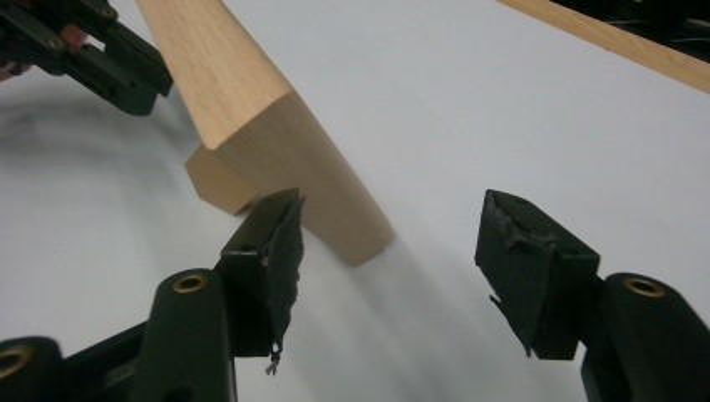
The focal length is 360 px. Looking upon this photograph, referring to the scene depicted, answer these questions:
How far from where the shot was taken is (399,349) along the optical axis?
0.17m

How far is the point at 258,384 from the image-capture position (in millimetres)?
164

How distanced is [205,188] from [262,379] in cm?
11.6

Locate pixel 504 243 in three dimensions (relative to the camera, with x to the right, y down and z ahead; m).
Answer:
(0.036, 0.010, 0.087)

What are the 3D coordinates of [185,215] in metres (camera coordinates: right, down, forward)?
(-0.103, 0.008, 0.222)

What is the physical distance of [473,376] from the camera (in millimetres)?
165

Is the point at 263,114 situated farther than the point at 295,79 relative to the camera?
No

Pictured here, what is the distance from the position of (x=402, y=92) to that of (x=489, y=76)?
0.08 meters

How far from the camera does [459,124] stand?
271mm

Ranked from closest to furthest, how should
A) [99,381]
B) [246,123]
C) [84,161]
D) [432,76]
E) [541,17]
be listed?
[99,381] → [246,123] → [84,161] → [432,76] → [541,17]

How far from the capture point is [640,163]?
24.4 cm

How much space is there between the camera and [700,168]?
24.1cm

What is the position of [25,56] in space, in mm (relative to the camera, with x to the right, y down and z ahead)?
(-157, -70, 173)

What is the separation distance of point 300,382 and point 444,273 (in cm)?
9.1

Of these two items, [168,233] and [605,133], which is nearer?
[168,233]

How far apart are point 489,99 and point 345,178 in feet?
0.65

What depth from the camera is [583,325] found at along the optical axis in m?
0.07

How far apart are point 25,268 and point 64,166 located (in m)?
0.08

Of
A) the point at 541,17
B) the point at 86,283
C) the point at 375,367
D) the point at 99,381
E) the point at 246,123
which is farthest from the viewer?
the point at 541,17

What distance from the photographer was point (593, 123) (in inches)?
10.65

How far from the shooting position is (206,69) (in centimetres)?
11.7

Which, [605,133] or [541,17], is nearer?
[605,133]

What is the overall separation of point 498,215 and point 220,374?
7.1cm
